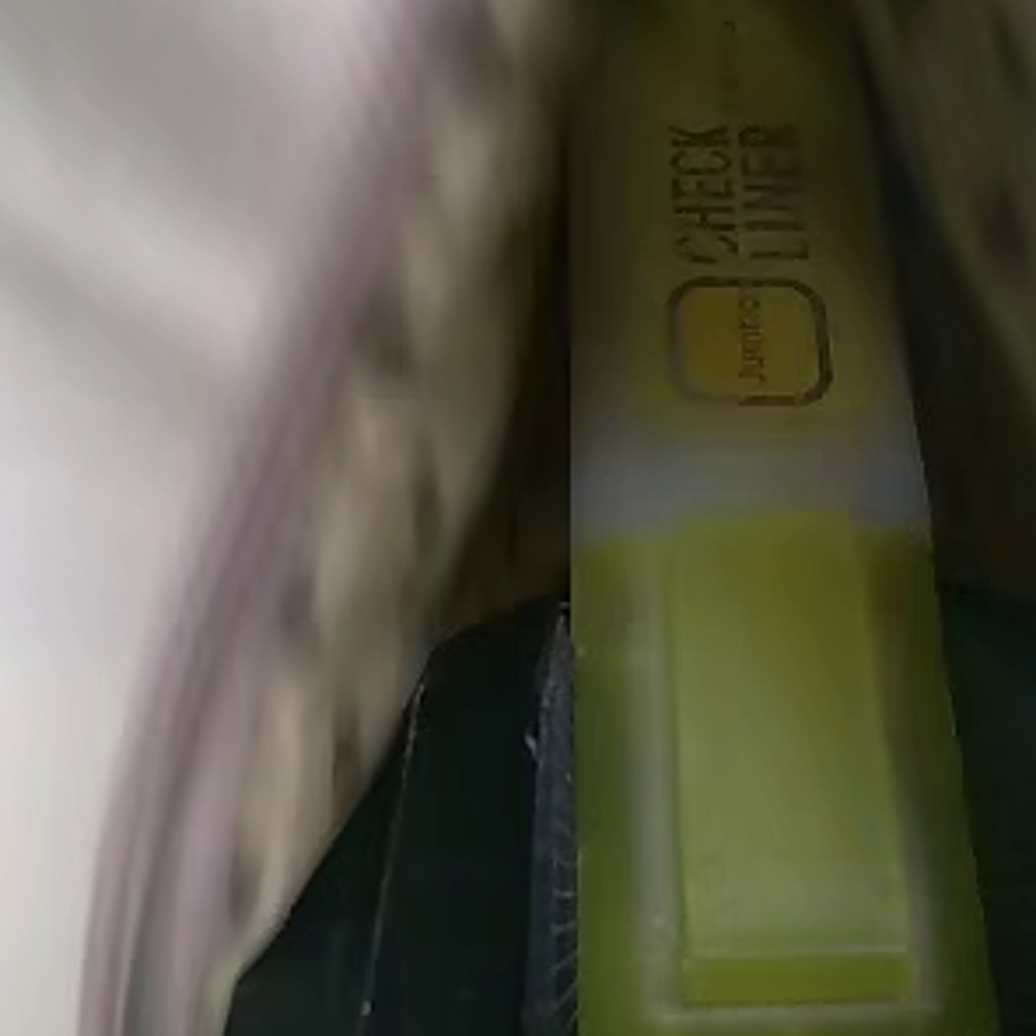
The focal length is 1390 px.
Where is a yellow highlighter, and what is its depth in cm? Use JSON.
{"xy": [740, 603], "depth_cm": 8.3}
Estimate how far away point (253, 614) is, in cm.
7.3
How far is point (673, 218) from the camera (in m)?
0.094
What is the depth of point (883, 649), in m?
0.082
